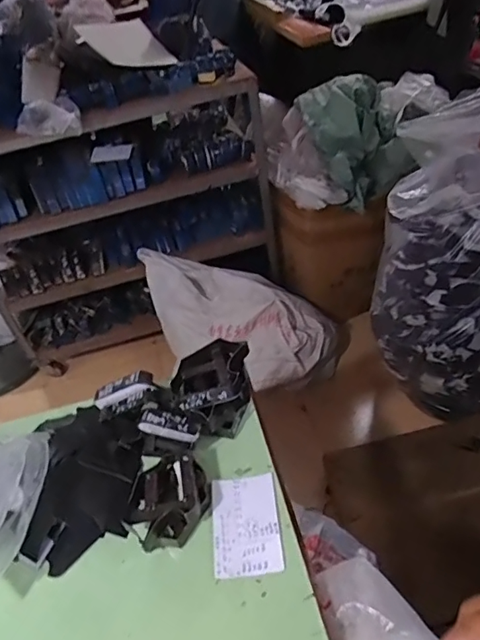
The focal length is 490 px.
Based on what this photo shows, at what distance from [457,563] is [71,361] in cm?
156.6

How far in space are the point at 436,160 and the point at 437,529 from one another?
1.010 m

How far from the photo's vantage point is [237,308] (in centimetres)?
182.1

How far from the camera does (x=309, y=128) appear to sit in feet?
5.217

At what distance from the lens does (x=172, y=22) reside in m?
1.438

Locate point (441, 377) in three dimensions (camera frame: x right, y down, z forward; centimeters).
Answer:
(60.7, 17.4, 146.2)

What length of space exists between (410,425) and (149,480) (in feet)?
4.155

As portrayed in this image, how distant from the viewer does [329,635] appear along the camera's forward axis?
656mm

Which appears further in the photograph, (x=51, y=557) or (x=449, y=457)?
(x=449, y=457)

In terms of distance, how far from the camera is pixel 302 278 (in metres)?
1.957

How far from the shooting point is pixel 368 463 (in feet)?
4.833

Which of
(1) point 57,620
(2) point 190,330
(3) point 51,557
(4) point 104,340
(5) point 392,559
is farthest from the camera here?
(4) point 104,340

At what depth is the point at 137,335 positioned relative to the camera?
6.794 feet

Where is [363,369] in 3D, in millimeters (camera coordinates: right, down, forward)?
(476, 193, 1878)

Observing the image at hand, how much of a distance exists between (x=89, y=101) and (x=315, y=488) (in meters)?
1.448

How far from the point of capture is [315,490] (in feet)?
5.543

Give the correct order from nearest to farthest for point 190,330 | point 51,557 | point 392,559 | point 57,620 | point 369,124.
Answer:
point 57,620 < point 51,557 < point 392,559 < point 369,124 < point 190,330

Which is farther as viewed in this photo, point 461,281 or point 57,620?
point 461,281

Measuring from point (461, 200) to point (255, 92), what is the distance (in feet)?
2.307

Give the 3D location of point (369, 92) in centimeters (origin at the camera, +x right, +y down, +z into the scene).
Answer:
(42.4, -74.4, 158.8)

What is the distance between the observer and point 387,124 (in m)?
1.611

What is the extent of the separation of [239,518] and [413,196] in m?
0.911

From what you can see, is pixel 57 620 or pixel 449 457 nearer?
pixel 57 620
